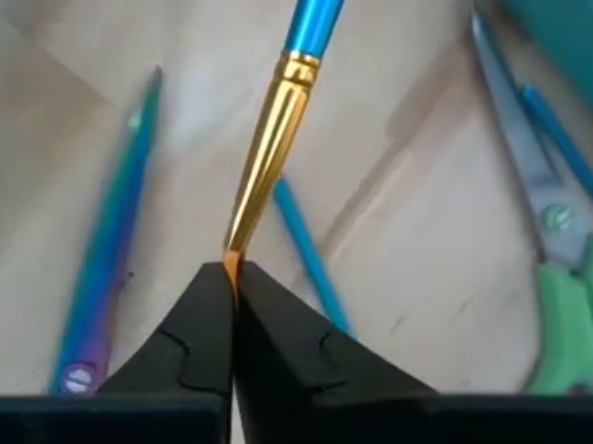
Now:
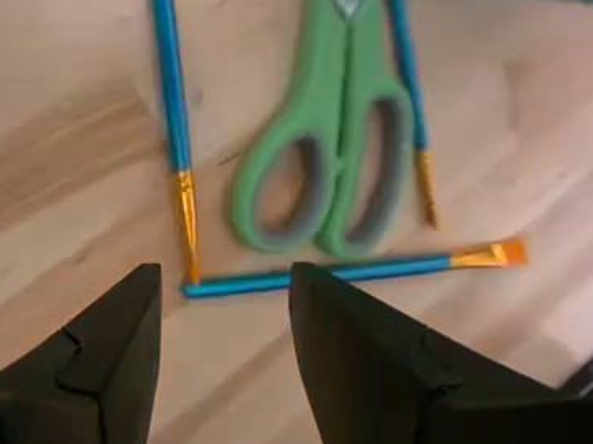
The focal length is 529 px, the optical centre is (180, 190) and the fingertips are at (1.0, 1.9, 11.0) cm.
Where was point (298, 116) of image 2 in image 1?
[563, 371]
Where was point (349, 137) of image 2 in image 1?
out of view
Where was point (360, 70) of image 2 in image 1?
out of view
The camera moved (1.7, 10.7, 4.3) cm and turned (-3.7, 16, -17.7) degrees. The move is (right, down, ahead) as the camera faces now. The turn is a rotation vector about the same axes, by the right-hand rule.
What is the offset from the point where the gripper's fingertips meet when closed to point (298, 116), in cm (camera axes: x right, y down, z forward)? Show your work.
In image 1: (563, 371)
Lens distortion: small
With the camera's turn undone = (563, 371) rotated by (3.7, -16, 17.7) degrees = (314, 385)
Disparity in y = 385 - 116 = 269 px
Pixels from centre = 385 - 190 = 195 px
Depth = (focal length · move down - pixels from centre · move ahead) / disparity = (529 · 10.7 - 195 · 4.3) / 269 = (5660.3 - 838.5) / 269 = 4821.8 / 269 = 17.9 cm
Right of the camera = (x - centre x) · depth / focal length = (298 - 180) · 17.9 / 529 = 4.0 cm
Down from the camera = (y - centre y) · depth / focal length = (116 - 190) · 17.9 / 529 = -2.5 cm
From the fingertips = (right, down, depth) - fingertips = (4.0, -2.5, 17.9) - (1.0, 1.9, 11.0) = (3.0, -4.4, 6.9) cm
Between the fingers? no
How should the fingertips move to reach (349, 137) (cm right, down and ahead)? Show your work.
In image 1: out of view, so can't triangulate
Depth by eye ≈ 18.9 cm
Right of the camera = (x - centre x) · depth / focal length = (349 - 180) · 18.9 / 529 = 6.0 cm
Down from the camera = (y - centre y) · depth / focal length = (137 - 190) · 18.9 / 529 = -1.9 cm
From the fingertips = (right, down, depth) - fingertips = (6.0, -1.9, 18.9) - (1.0, 1.9, 11.0) = (5.0, -3.8, 7.9) cm
Between the fingers? no
